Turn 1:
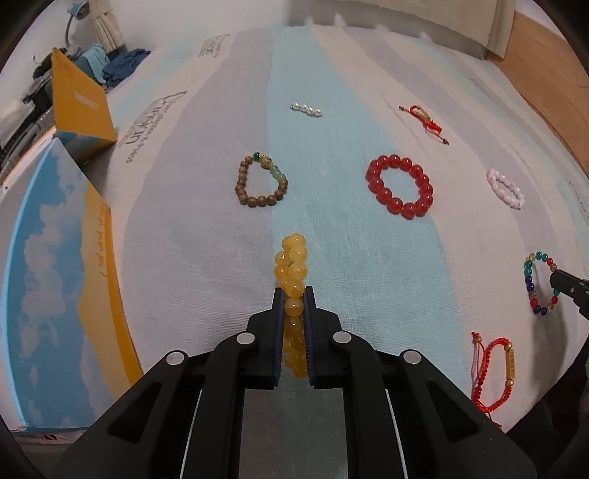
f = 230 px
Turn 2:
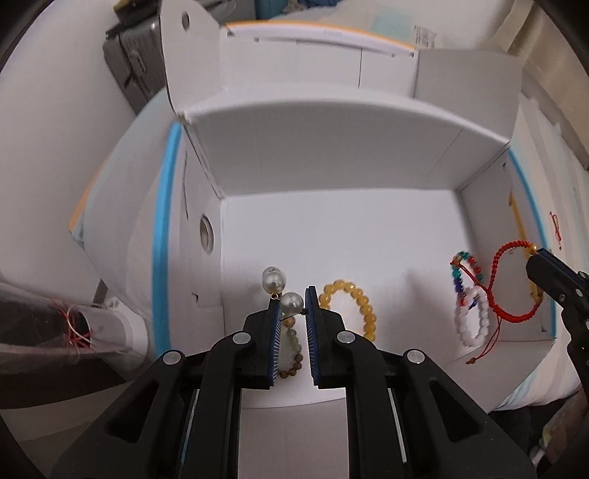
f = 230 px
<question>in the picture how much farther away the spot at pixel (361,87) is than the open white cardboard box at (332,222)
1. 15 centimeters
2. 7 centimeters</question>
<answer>2. 7 centimeters</answer>
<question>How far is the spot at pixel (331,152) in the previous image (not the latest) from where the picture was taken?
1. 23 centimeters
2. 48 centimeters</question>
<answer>1. 23 centimeters</answer>
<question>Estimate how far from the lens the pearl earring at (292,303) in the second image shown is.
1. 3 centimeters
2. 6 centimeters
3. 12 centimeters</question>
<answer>3. 12 centimeters</answer>
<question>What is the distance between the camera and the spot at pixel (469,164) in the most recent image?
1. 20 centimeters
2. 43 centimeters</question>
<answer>1. 20 centimeters</answer>
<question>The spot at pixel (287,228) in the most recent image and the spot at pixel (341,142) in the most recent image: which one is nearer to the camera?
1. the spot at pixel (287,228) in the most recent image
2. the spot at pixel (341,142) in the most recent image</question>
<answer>2. the spot at pixel (341,142) in the most recent image</answer>
